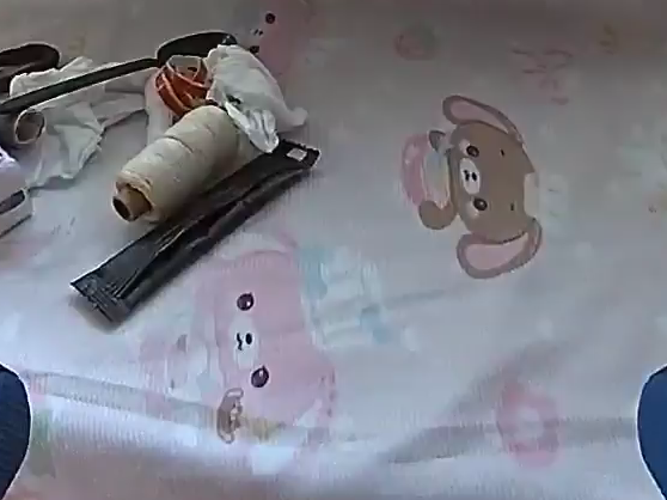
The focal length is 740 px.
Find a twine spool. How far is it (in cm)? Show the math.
Pixel: (172, 166)
Edge pixels: (118, 214), (231, 119)
Apparent size = √((231 − 118)² + (214 − 119)²) = 148 px
True size ≈ 5.4 cm
Depth = focal length × true size ÷ apparent size = 740 × 5.4 ÷ 148 = 27.0 cm
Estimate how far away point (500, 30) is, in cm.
35.2
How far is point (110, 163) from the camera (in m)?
0.284
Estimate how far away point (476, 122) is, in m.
0.302
